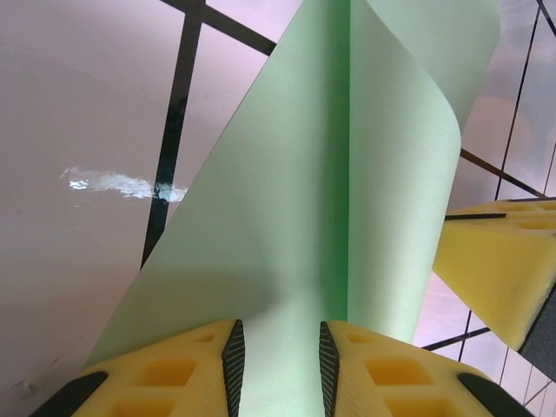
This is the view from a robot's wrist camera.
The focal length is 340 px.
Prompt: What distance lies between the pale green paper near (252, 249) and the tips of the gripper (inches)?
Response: Around 1.0 in, I'd say.

